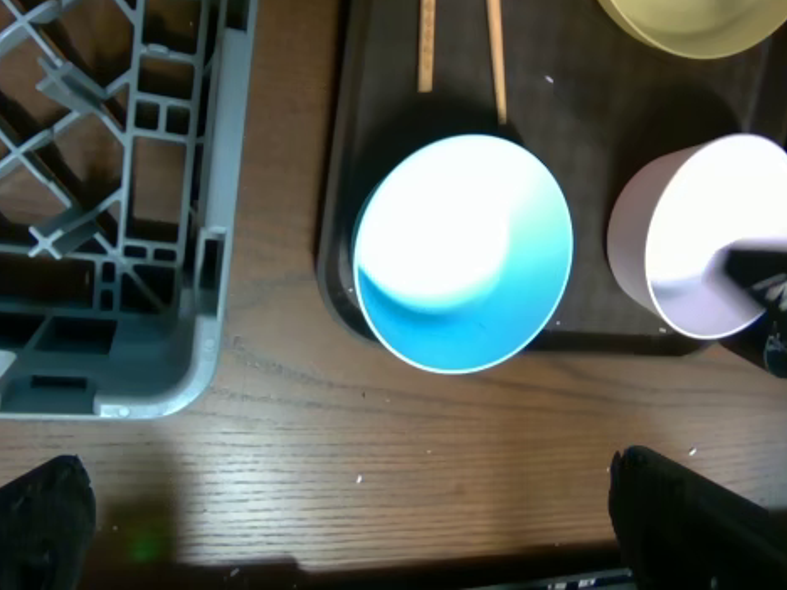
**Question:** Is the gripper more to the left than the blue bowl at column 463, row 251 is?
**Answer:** yes

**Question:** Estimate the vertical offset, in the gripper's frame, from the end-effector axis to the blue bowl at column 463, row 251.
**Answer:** 48 mm down

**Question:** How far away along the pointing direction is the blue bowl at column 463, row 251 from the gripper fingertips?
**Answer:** 224 mm

